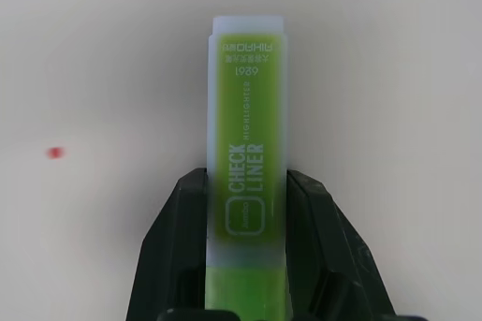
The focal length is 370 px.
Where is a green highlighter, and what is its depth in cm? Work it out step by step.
Location: (246, 143)
Edge pixels: (208, 173), (284, 173)
Size in pixels = 284 − 208 = 76 px
Real size ≈ 2.3 cm
Distance = focal length × real size / size in pixels = 370 × 2.3 / 76 = 11.2 cm
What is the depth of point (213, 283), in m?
0.109
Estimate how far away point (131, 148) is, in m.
0.126
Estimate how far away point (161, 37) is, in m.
0.126
